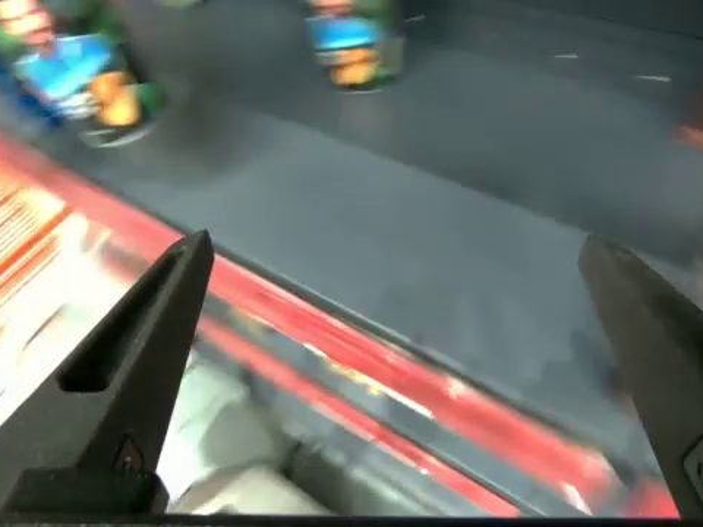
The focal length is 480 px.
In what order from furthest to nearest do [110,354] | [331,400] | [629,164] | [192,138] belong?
[331,400], [192,138], [629,164], [110,354]

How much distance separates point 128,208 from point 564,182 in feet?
1.20

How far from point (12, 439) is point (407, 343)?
0.901 ft

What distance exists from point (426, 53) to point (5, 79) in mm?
396

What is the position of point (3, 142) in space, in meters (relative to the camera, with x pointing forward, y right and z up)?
(0.482, -0.346, 0.120)

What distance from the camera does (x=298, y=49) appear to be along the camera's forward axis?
497 millimetres

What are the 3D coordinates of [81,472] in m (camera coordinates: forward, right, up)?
(0.063, -0.035, -0.027)

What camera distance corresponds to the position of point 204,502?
1024mm

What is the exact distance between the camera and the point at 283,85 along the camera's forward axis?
1.549ft

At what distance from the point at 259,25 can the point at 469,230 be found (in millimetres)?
344

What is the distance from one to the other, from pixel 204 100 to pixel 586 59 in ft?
1.18

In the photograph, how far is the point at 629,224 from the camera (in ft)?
1.15

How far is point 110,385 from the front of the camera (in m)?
0.08

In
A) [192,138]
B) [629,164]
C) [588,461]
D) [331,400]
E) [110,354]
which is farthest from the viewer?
[331,400]

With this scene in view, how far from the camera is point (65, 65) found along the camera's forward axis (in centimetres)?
39.5

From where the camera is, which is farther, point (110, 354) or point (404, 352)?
point (404, 352)

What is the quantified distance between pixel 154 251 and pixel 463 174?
261 mm

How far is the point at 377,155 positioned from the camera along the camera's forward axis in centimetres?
41.2

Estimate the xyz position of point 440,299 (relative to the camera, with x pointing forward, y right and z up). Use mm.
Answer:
(340, 63, -25)

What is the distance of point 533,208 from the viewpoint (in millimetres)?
368

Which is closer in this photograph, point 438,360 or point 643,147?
point 438,360

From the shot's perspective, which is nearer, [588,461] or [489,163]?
[588,461]

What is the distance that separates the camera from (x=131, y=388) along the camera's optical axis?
0.259ft
